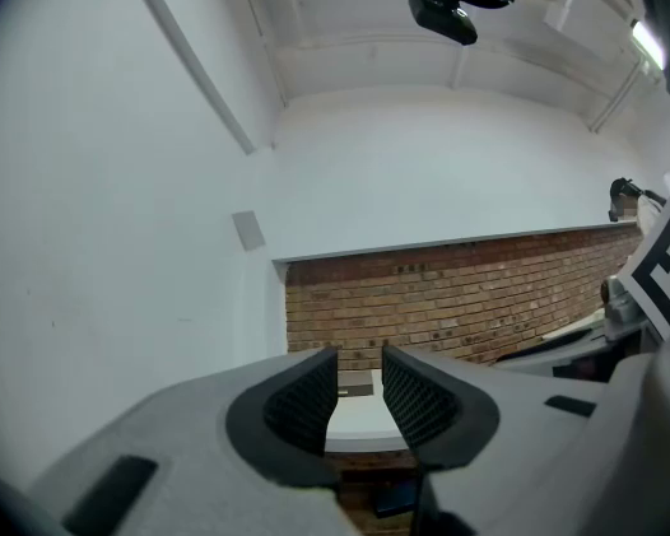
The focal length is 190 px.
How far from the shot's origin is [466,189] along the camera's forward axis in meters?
0.973

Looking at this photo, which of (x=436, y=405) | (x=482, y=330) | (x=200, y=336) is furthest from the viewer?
(x=482, y=330)

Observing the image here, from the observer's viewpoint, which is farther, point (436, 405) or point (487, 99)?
point (487, 99)

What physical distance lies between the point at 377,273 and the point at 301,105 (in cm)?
176.4

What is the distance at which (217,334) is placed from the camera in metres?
0.818

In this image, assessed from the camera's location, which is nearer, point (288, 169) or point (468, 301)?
point (468, 301)

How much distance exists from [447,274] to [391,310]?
407mm

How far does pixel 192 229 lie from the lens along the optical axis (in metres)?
0.748

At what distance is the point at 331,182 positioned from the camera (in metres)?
1.168

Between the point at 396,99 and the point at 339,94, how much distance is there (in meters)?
0.567

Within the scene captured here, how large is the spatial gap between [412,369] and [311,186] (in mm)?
1267

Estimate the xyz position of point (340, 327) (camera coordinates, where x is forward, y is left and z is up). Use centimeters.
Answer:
(110.2, -3.0, -35.1)

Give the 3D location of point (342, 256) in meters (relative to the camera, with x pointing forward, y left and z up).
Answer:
(1.209, -0.043, 0.072)

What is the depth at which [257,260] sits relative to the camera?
3.579 ft

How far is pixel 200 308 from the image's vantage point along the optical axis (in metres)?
0.753

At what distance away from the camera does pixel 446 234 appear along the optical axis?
0.949 meters

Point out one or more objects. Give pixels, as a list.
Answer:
- table (361, 424)

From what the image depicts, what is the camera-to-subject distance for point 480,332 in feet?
2.993
